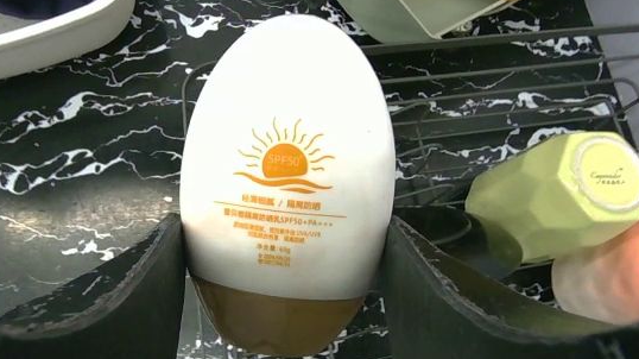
Moving a pointer leftward across the image, is the white egg-shaped sunscreen bottle near (x=288, y=175) reached after the green bottle near (x=558, y=191)?
yes
Horizontally speaking, is the white egg-shaped sunscreen bottle near (x=288, y=175) between the green bottle near (x=558, y=191) and the right edge of the image?
no
